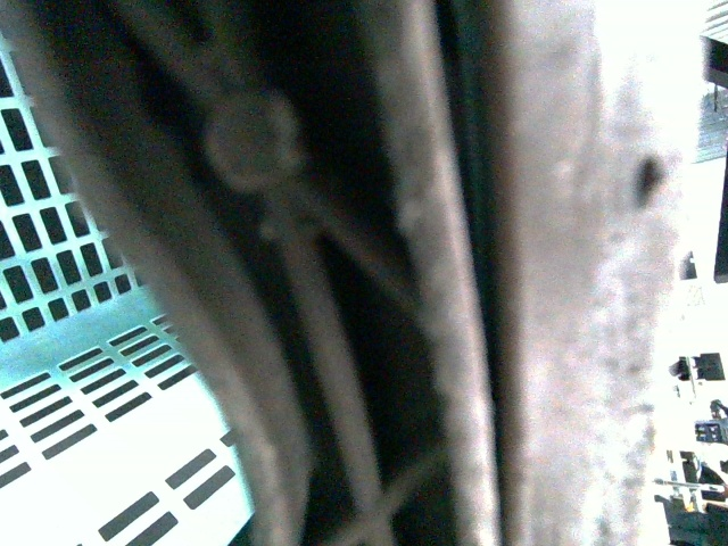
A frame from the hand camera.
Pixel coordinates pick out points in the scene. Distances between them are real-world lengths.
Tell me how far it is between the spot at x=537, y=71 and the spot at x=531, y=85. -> 2 mm
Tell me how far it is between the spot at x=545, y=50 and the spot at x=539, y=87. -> 4 mm
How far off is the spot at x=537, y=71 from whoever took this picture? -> 56 mm
